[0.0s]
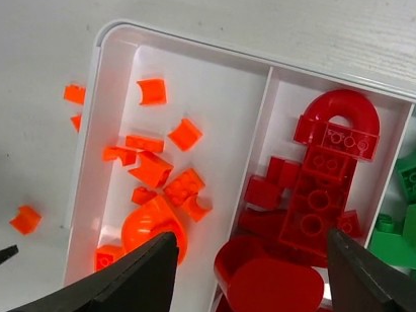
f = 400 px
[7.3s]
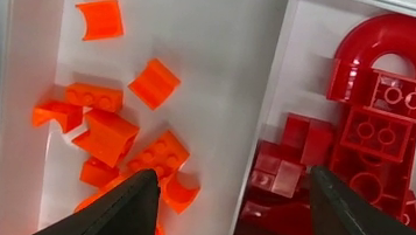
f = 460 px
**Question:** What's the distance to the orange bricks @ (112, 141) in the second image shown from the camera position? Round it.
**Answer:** Around 20 cm.

